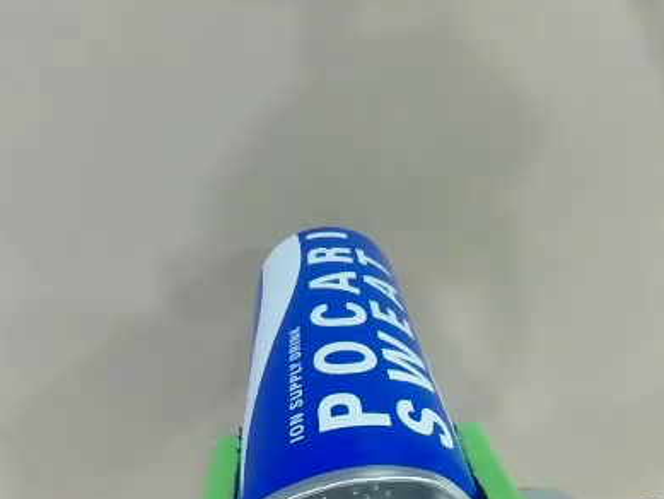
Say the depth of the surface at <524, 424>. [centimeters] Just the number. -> 28
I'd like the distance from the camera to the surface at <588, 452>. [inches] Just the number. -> 12
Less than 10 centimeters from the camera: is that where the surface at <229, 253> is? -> nope
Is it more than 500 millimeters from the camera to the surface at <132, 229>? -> nope
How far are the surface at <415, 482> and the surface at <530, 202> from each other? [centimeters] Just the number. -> 17
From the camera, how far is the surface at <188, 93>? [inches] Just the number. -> 9
